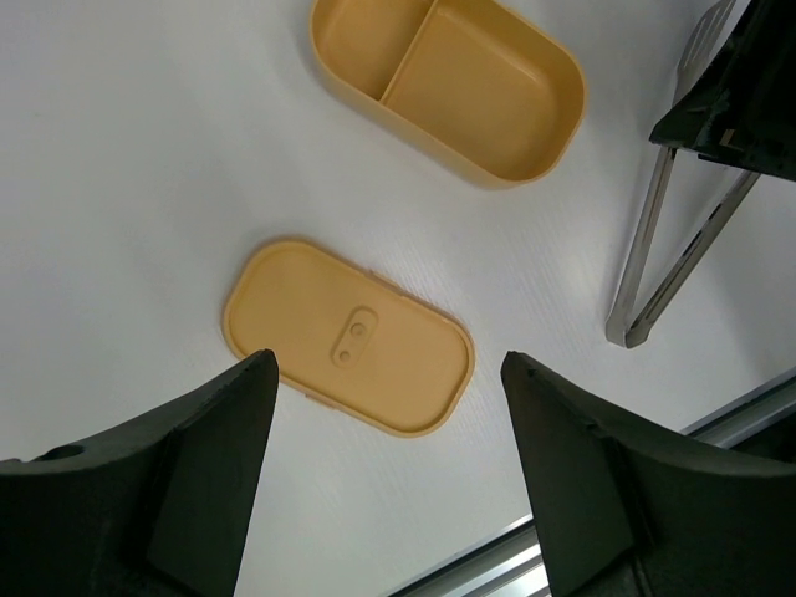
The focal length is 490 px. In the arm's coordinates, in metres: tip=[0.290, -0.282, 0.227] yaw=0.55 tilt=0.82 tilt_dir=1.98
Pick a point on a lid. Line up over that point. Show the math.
Lid: at (361, 345)
Spot straight below the gripper: (352, 314)
Gap right in the picture ≈ 0.007 m
Gap up in the picture ≈ -0.023 m
Picture right, in the arm's axes = (cos(yaw), sin(yaw)) = (cos(0.55), sin(0.55)) = (0.853, 0.523)
Picture up, in the arm's axes = (-sin(yaw), cos(yaw)) = (-0.523, 0.853)
Move = gap right · picture right + gap up · picture up = 0.007 · (0.853, 0.523) + (-0.023) · (-0.523, 0.853) = (0.018, -0.016) m
Goal = tip + move = (0.290, -0.282) + (0.018, -0.016) = (0.308, -0.298) m
Length of the move = √(0.018² + (-0.016)²) = 0.024 m
Lined up before the move (within 0.02 m)? 0.024 ≥ 0.02, so no
